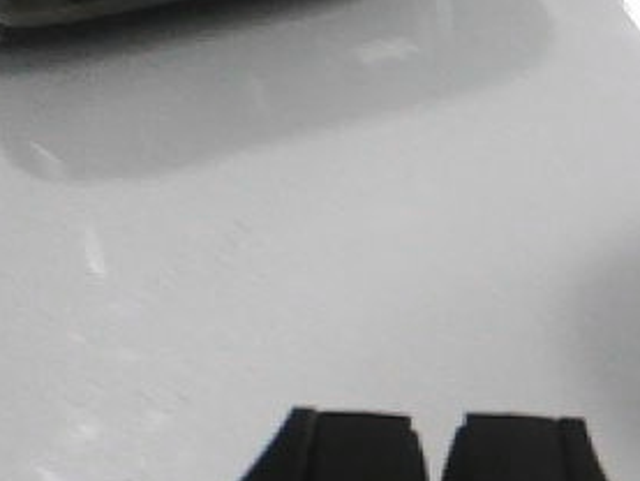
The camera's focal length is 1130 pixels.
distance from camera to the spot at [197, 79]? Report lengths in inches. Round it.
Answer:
22
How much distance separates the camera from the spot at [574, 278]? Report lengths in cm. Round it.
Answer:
45
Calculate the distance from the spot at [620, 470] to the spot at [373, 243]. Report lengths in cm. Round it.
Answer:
15
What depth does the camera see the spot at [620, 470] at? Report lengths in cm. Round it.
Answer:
38
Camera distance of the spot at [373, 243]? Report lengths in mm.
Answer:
476
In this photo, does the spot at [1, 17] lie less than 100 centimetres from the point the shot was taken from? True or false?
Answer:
True.
